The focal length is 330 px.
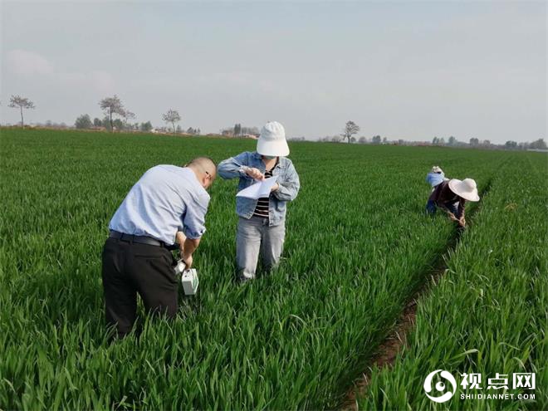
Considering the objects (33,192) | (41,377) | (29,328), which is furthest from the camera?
(33,192)

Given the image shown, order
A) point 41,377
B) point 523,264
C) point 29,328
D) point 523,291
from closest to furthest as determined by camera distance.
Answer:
point 41,377, point 29,328, point 523,291, point 523,264

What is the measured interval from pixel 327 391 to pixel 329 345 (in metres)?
0.27

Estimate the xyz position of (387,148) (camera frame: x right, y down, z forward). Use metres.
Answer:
(22.08, -11.16, 63.66)

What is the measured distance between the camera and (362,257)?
12.4 ft

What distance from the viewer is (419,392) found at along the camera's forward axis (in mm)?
1745

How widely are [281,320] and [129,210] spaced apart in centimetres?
128

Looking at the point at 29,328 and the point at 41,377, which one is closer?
the point at 41,377

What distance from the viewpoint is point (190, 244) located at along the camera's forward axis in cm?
250

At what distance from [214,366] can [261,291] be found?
94 centimetres

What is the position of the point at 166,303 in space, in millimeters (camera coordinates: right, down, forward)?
(-740, 674, 2248)

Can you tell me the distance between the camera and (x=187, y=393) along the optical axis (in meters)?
1.58

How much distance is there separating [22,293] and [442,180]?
6.84 m

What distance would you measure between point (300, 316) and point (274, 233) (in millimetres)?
1110

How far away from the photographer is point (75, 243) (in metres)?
4.06

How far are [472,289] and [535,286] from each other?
76 centimetres

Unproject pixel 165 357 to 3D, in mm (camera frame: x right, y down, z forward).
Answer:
(-655, 918, 1975)

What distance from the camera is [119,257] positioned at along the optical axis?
208 cm

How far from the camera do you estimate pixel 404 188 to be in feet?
35.8

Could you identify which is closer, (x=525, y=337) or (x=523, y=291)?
(x=525, y=337)

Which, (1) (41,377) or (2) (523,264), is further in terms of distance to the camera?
(2) (523,264)

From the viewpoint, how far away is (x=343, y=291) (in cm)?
277

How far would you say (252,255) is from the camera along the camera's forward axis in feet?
11.0
